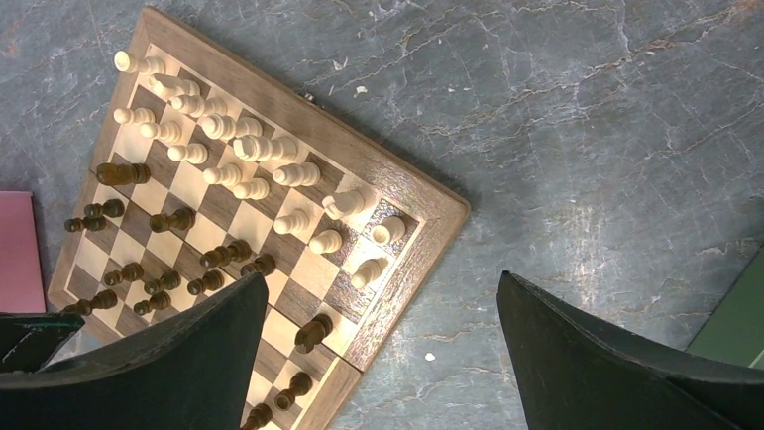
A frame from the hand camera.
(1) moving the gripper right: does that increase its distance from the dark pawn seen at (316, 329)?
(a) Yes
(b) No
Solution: (a) Yes
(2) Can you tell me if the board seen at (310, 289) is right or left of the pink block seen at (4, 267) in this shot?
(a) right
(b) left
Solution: (a) right
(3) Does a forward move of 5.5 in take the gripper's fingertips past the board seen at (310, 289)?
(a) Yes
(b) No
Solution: (a) Yes
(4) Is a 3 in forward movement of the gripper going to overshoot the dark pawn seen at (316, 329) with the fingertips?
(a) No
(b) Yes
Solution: (b) Yes
